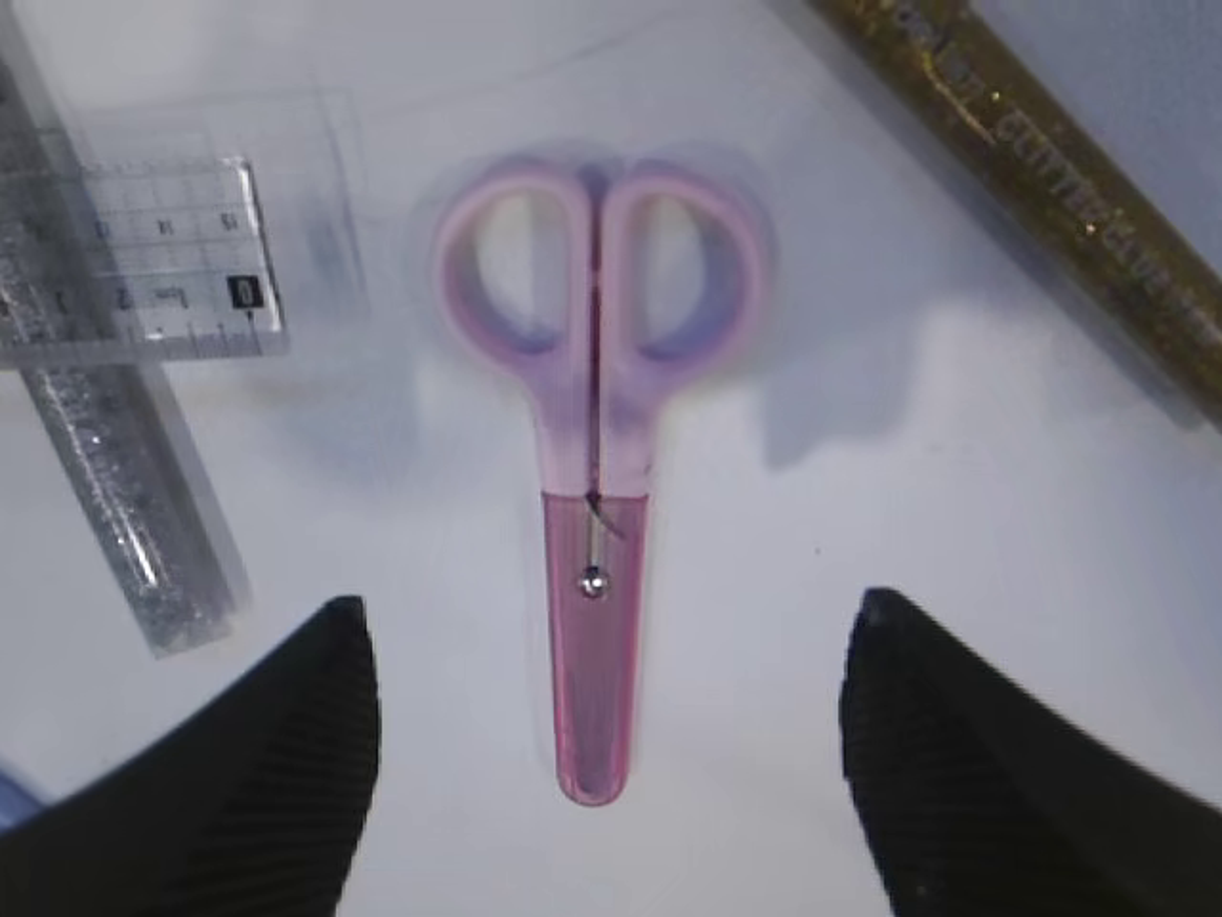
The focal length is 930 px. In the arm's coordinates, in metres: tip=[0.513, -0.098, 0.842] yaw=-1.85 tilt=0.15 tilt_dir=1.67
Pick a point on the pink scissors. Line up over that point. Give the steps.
Pink scissors: at (596, 480)
Going straight down, the gripper lands at: (634, 458)
Gap right in the picture ~ -0.006 m
Gap up in the picture ~ -0.005 m
Picture right, in the arm's axes = (cos(yaw), sin(yaw)) = (cos(-1.85), sin(-1.85)) = (-0.276, -0.961)
Picture up, in the arm's axes = (-sin(yaw), cos(yaw)) = (0.961, -0.276)
Move = gap right * picture right + gap up * picture up = -0.006 * (-0.276, -0.961) + (-0.005) * (0.961, -0.276) = (-0.003, 0.007) m
Target = tip + move = (0.513, -0.098) + (-0.003, 0.007) = (0.510, -0.091) m
Length of the move = sqrt((-0.003)**2 + 0.007**2) = 0.008 m
Lined up to begin with (within 0.02 m)? 0.008 < 0.02, so yes
